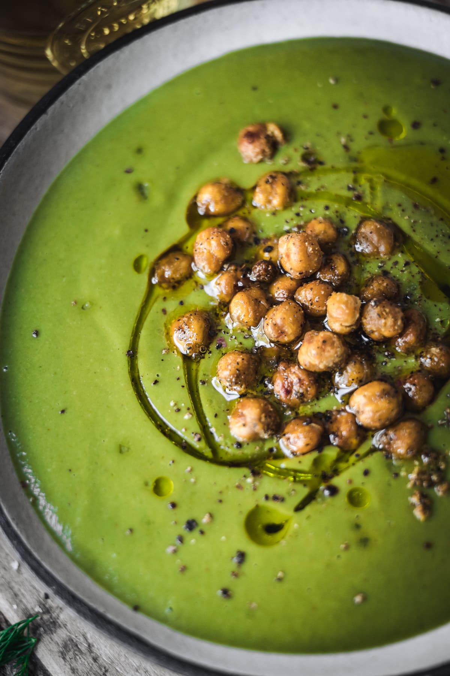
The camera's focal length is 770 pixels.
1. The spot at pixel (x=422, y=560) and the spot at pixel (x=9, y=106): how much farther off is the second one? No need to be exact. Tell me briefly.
4 cm behind.
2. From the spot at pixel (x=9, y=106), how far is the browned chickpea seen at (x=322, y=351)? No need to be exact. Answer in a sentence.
The distance is about 11 cm.
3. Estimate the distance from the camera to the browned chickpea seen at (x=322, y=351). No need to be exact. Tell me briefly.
16 cm or so.
